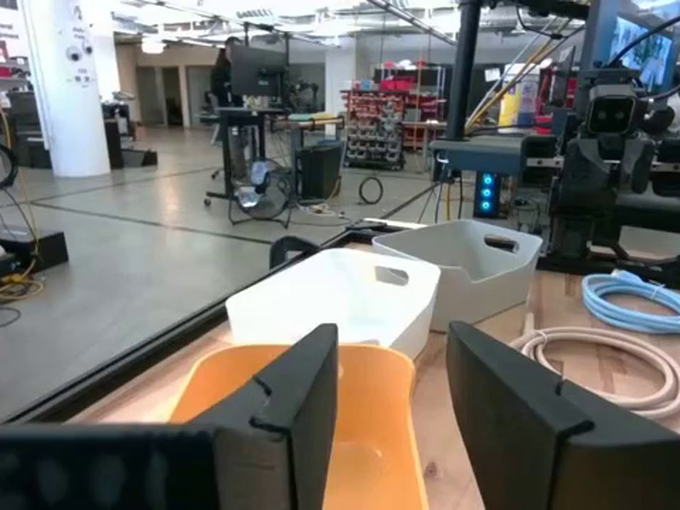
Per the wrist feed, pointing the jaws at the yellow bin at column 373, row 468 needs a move down.
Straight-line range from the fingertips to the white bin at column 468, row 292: 36 centimetres.
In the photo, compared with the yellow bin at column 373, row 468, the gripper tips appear higher.
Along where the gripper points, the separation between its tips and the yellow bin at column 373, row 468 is 13 centimetres.
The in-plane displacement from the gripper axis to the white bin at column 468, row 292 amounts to 10 centimetres to the right and 13 centimetres down.
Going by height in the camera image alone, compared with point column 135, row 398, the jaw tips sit higher.
